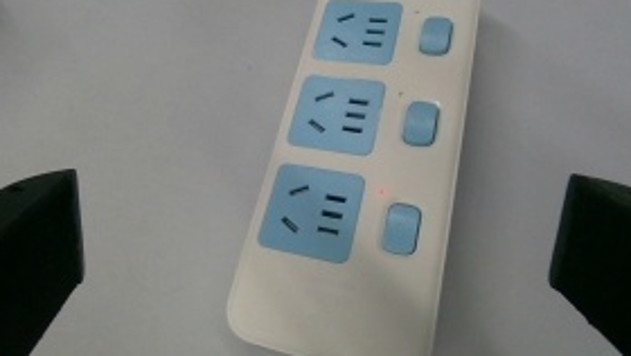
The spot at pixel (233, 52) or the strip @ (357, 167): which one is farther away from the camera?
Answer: the spot at pixel (233, 52)
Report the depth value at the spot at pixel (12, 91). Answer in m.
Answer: around 0.273 m
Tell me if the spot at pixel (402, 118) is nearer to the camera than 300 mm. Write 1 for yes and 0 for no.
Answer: 1
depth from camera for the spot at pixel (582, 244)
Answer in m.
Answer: around 0.093 m
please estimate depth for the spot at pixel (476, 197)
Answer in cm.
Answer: around 20.5 cm
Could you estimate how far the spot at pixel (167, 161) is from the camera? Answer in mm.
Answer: around 235 mm
